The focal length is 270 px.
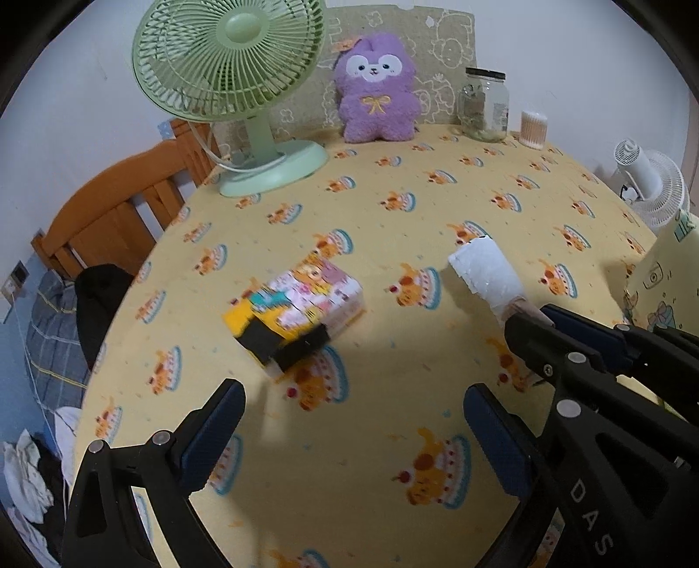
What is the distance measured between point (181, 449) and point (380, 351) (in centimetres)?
11.5

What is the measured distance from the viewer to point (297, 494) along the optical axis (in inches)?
4.18

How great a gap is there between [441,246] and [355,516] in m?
0.192

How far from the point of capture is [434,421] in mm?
122

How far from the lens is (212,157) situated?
26.9 centimetres

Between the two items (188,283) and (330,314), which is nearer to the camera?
(330,314)

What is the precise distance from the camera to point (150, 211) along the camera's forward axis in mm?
528

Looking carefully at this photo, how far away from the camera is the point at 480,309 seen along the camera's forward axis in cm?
16.1

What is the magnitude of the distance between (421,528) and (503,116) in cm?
55.2

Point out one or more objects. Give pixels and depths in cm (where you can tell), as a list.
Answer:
- purple plush toy (376, 88): 32.1 cm
- wooden chair (109, 219)
- colourful tissue pack (302, 306): 14.9 cm
- cotton-swab tub (533, 128): 33.5 cm
- green desk fan (232, 61)
- glass jar (483, 105)

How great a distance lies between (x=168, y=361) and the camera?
0.539ft

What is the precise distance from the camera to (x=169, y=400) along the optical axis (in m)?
0.144

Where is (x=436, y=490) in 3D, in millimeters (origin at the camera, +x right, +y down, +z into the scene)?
(39, 87, 100)

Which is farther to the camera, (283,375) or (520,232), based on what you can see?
(520,232)

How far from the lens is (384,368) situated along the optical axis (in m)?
0.146

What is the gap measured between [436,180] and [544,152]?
306 mm

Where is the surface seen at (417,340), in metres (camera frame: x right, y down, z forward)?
(0.038, 0.020, 0.154)

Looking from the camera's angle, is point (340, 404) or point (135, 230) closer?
point (340, 404)
